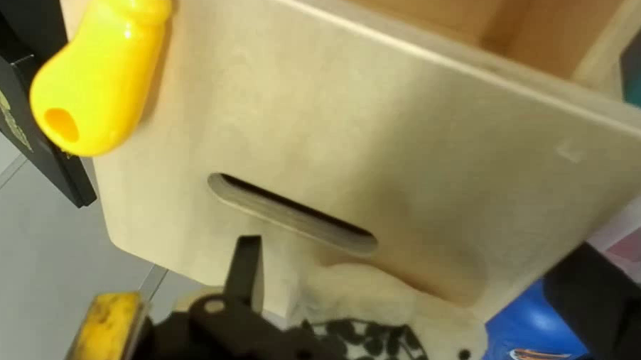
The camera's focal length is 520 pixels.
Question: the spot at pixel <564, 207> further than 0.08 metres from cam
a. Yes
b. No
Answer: a. Yes

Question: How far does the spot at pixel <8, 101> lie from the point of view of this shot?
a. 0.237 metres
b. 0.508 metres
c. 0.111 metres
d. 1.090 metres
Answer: b. 0.508 metres

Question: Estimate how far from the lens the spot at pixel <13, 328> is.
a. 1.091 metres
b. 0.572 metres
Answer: a. 1.091 metres

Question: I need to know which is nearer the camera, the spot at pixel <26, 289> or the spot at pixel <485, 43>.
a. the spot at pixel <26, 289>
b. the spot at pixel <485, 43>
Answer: b. the spot at pixel <485, 43>

